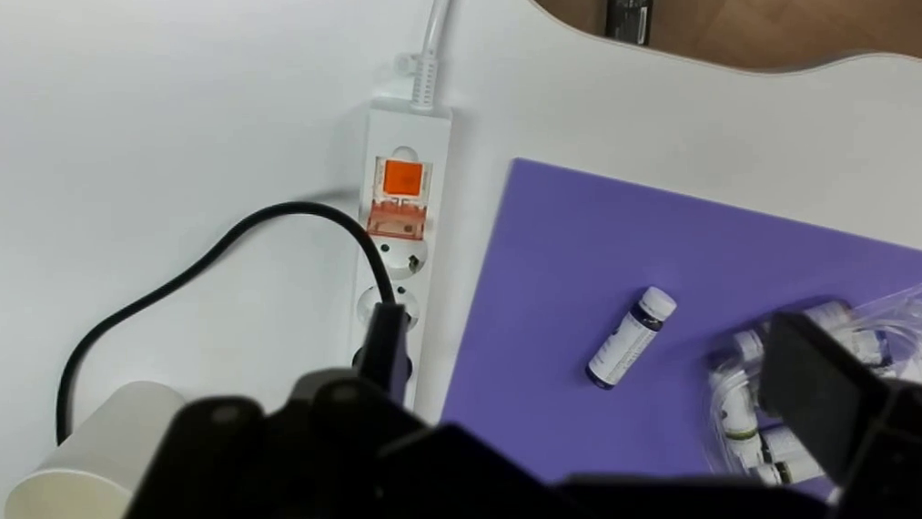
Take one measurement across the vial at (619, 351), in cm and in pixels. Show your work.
Actual size ≈ 8.3 cm
Endpoints: (595, 383), (665, 292)
Size in pixels = √((665 − 595)² + (383 − 292)²) = 115 px
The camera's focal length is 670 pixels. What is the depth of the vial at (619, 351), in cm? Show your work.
Depth = focal length × actual size ÷ size in pixels = 670 × 8.3 ÷ 115 = 48.4 cm
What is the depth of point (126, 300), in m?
0.464
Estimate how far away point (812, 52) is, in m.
1.156
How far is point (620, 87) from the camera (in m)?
0.410
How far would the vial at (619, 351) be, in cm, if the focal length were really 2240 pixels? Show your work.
Depth = focal length × actual size ÷ size in pixels = 2240 × 8.3 ÷ 115 = 161.7 cm
